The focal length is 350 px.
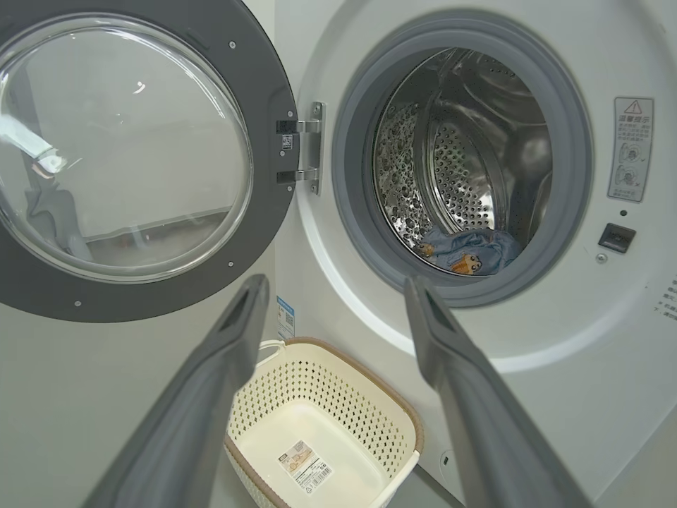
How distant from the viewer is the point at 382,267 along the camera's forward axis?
0.508 m

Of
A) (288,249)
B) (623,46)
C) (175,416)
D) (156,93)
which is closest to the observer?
(175,416)

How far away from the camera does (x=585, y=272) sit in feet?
1.086

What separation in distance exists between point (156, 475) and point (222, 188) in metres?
0.444

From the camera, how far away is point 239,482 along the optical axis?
532 millimetres

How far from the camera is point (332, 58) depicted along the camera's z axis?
496 millimetres

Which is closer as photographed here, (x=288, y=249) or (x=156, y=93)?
(x=156, y=93)

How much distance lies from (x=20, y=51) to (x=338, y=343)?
21.79 inches

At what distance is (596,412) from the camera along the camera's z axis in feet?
1.097

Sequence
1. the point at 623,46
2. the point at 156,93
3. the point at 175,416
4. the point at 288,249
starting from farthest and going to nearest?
the point at 288,249
the point at 156,93
the point at 623,46
the point at 175,416

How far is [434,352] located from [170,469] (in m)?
0.067

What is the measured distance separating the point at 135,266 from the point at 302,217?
0.916 ft

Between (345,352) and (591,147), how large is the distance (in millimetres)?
448

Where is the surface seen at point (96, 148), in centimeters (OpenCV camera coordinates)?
(-26.2, -11.5, 36.7)

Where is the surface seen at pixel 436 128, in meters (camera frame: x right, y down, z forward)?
(0.242, -0.311, 0.887)

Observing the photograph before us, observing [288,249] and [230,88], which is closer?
[230,88]

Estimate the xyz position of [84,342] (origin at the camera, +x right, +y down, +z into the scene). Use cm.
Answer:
(-59.3, 20.5, 75.9)

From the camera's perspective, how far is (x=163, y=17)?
1.235 feet

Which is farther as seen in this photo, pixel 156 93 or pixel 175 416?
pixel 156 93

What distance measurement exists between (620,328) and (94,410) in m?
0.810

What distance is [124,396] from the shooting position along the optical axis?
64.3 cm

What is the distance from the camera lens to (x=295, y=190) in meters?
0.594

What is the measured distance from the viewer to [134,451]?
0.056 m
